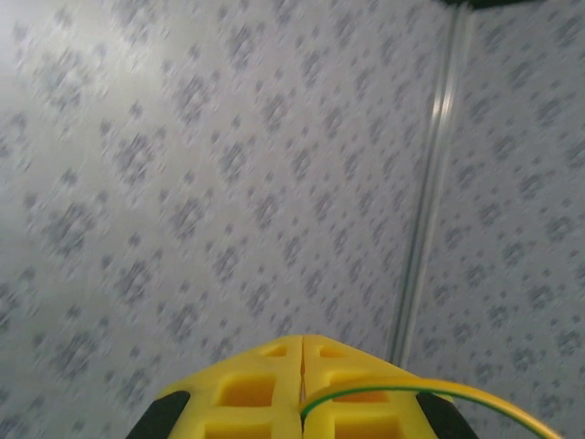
(1) How far does the camera sit from the spot at pixel (275, 394)? (Unit: cm) Answer in JSON.
Solution: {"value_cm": 6.8}
(2) Measure the spot at pixel (135, 250) to the spot at pixel (34, 23), straight line. (Unit: cm) Answer in JSON.
Solution: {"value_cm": 20.9}
(3) Please tell me whether the spot at pixel (325, 327) or the spot at pixel (230, 176) is farther from the camera. Answer in JSON.
Solution: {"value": "spot at pixel (325, 327)"}
(4) From this vantage point, how far off is the spot at pixel (454, 127)? (Unit: cm) Answer in JSON.
Solution: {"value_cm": 72.7}
(5) Say the depth of the spot at pixel (135, 250). (Unit: cm) Answer in JSON.
Solution: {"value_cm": 37.0}
(6) Compute the depth of the spot at pixel (34, 23) in camera coordinates. (Unit: cm) Answer in JSON.
Solution: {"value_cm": 27.3}
(7) Give me the depth of the spot at pixel (94, 421). (Unit: cm) Answer in JSON.
Solution: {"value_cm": 37.9}
(8) Distance of the spot at pixel (325, 327) relative to the spot at pixel (454, 127)? (Unit: cm) Answer in JSON.
Solution: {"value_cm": 47.5}
